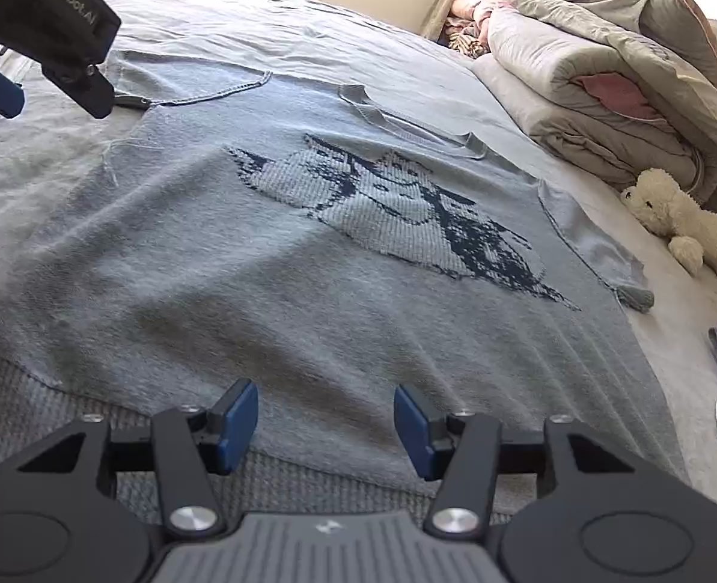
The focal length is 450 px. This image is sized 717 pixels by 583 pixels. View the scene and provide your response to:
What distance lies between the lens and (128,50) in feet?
1.289

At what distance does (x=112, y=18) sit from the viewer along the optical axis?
11.3 centimetres

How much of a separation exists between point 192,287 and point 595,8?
109.6 centimetres

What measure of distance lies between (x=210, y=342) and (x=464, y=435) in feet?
0.431

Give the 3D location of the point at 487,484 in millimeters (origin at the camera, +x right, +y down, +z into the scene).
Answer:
(22, 32, 67)

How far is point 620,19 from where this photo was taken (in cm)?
71.8

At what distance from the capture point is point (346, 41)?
2.745ft

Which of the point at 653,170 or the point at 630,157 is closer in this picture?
the point at 653,170

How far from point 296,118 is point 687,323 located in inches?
20.70

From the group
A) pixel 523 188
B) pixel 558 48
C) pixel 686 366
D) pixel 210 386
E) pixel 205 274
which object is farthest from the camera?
pixel 558 48

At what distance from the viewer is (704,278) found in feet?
2.013

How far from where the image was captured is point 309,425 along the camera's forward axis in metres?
0.176

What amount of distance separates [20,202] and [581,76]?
86.6cm

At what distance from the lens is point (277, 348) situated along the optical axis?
196 millimetres

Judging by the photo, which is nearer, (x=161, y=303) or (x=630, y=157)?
(x=161, y=303)

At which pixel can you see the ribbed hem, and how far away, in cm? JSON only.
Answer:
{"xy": [38, 424], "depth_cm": 12.6}

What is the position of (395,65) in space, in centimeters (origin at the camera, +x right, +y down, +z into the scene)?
(8.1, -45.9, 82.8)

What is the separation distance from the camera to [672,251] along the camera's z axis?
2.038ft
